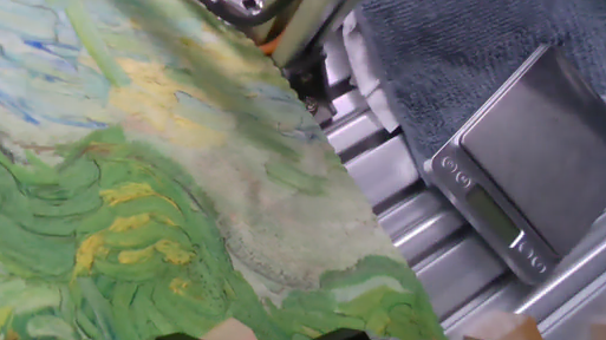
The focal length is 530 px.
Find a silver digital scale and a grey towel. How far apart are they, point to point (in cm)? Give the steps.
Silver digital scale: pixel (535, 163), depth ≈ 33.4 cm
Grey towel: pixel (454, 32), depth ≈ 33.4 cm
Offset in the image plane ≈ 9.6 cm
Depth offset = 33.4 − 33.4 = 0.0 cm
Straight-line distance = √(offset in the image plane² + depth offset²) = √(9.6² + 0.0²) = 9.6 cm
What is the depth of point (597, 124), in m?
0.35
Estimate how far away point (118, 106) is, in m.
0.30
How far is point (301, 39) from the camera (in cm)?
25.2
